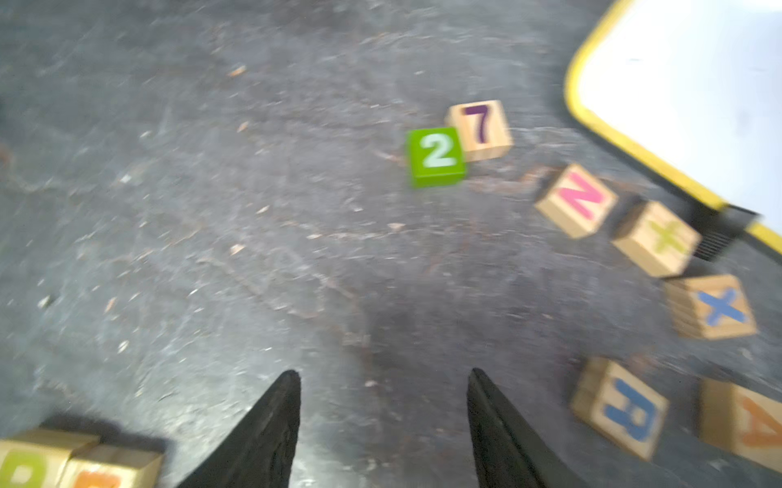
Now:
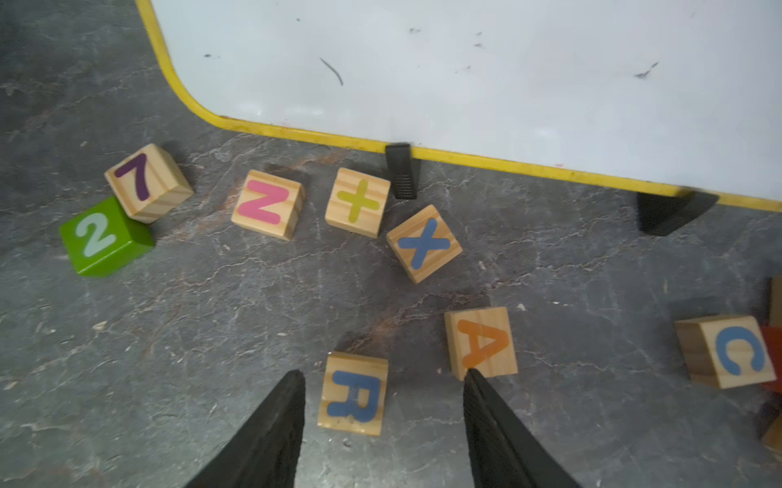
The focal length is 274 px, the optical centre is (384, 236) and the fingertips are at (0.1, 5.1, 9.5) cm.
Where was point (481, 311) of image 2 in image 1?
[766, 398]
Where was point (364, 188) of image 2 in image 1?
[673, 228]
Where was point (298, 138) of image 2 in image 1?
[643, 158]
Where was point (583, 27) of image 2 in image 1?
out of view
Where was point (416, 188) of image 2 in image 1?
[718, 253]
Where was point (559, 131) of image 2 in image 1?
out of view
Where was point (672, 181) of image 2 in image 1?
out of view
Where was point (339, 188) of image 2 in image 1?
[650, 217]
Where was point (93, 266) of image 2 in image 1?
[428, 177]
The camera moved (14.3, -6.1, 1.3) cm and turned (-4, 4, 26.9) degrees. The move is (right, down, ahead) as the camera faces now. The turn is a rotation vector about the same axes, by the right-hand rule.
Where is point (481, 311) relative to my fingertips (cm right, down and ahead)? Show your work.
In image 1: (766, 398)
Lens distortion: small
With the camera's turn undone = (766, 398) rotated by (4, -4, -26.9) degrees = (733, 197)
Shift in x = 733 - 481 = 252 px
Pixels from centre = 733 - 384 = 349 px
Depth = (focal length * move right - pixels from centre * move ahead) / shift = (274 * 14.3 - 349 * 1.3) / 252 = (3918.2 - 453.7) / 252 = 3464.5 / 252 = 13.7 cm
Right of the camera ~ 4.9 cm
Down from the camera ~ 3.5 cm
From the fingertips = (right, down, depth) - fingertips = (4.9, 3.5, 13.7) - (0.1, 5.1, 9.5) = (4.8, -1.6, 4.2) cm
Is that point where the fingertips would close? no
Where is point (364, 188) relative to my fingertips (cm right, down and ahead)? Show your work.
In image 1: (673, 228)
Lens distortion: small
With the camera's turn undone = (673, 228) rotated by (4, -4, -26.9) degrees = (604, 90)
Shift in x = 604 - 364 = 240 px
Pixels from centre = 604 - 384 = 220 px
Depth = (focal length * move right - pixels from centre * move ahead) / shift = (274 * 14.3 - 220 * 1.3) / 240 = (3918.2 - 286) / 240 = 3632.2 / 240 = 15.1 cm
Right of the camera = (x - centre x) * depth / focal length = (364 - 384) * 15.1 / 274 = -1.1 cm
Down from the camera = (y - centre y) * depth / focal length = (188 - 236) * 15.1 / 274 = -2.6 cm
From the fingertips = (right, down, depth) - fingertips = (-1.1, -2.6, 15.1) - (0.1, 5.1, 9.5) = (-1.2, -7.7, 5.6) cm
Is that point where the fingertips would close? no
